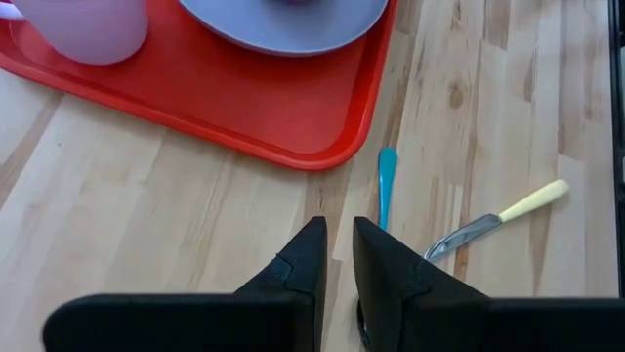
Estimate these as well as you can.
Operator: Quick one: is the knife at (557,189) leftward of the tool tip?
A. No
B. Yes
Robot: A
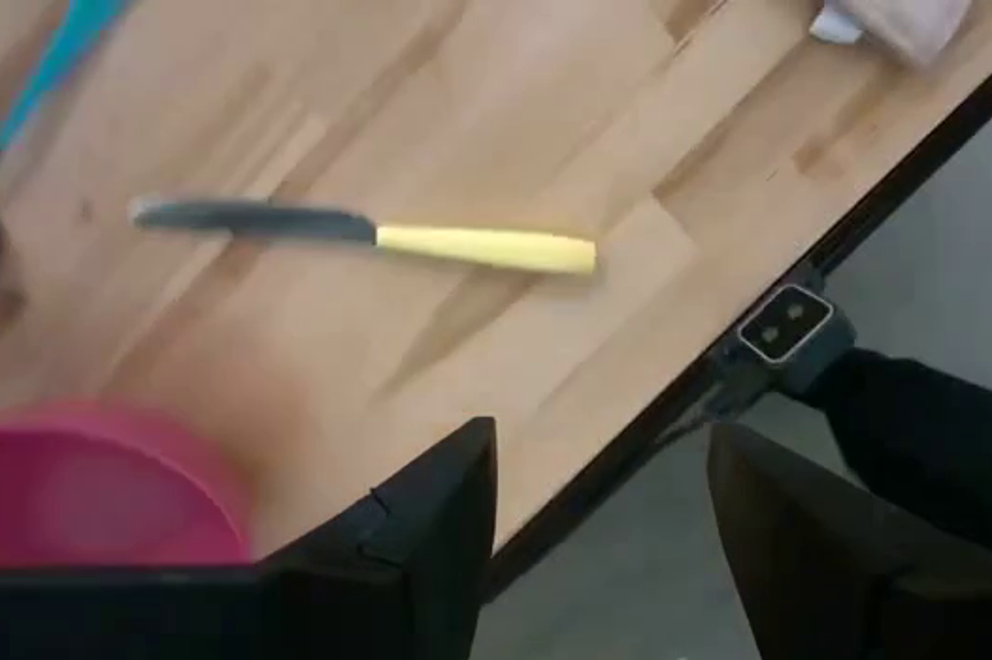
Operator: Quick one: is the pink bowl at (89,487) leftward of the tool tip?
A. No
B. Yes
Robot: B
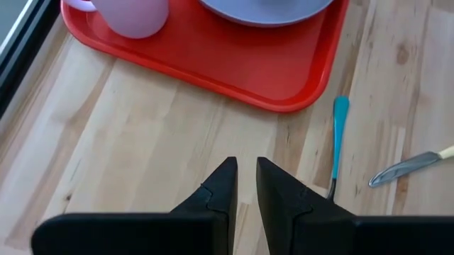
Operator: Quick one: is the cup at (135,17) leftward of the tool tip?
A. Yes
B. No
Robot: A
